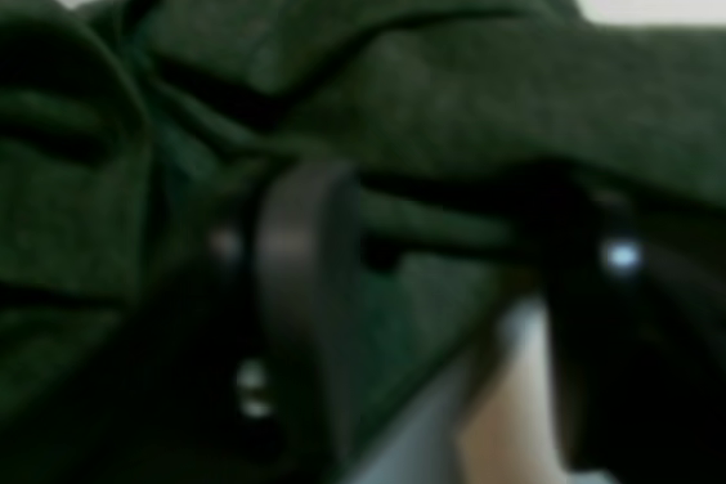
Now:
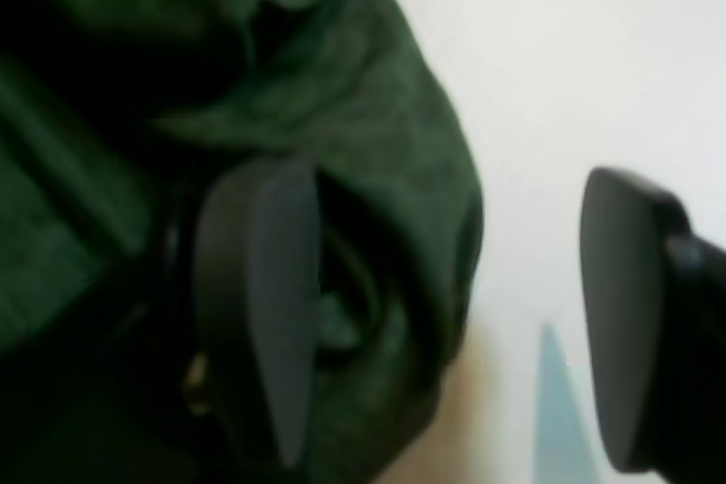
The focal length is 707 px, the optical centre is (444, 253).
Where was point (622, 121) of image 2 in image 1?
out of view
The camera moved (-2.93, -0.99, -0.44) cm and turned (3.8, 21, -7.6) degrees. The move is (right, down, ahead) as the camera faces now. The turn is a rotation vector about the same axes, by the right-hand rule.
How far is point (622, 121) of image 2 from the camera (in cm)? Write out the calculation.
In image 1: out of view, so can't triangulate
Estimated depth: about 15.3 cm
